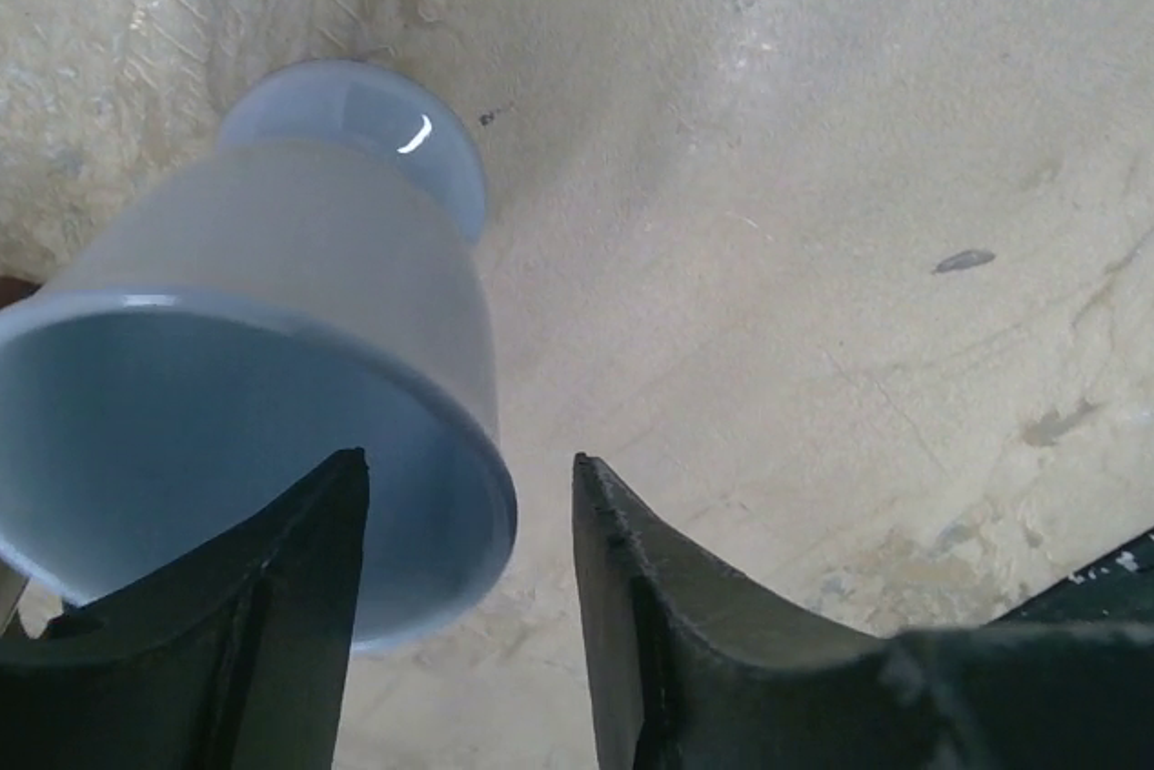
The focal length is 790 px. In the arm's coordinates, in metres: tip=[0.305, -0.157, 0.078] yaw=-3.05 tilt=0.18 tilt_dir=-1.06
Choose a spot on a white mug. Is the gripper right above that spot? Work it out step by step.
White mug: pixel (93, 437)
Going straight down, the gripper lands at: (468, 468)
Offset right in the picture: about -0.064 m
Offset up in the picture: about 0.013 m
Picture right, in the arm's axes = (cos(yaw), sin(yaw)) = (cos(-3.05), sin(-3.05)) = (-0.996, -0.091)
Picture up, in the arm's axes = (-sin(yaw), cos(yaw)) = (0.091, -0.996)
Move = offset right * picture right + offset up * picture up = -0.064 * (-0.996, -0.091) + 0.013 * (0.091, -0.996) = (0.065, -0.007) m
Target = tip + move = (0.305, -0.157) + (0.065, -0.007) = (0.370, -0.164) m
Length of the move = sqrt(0.065^2 + (-0.007)^2) = 0.065 m
Lined up (within 0.02 m)? 0.065 >= 0.02, so no
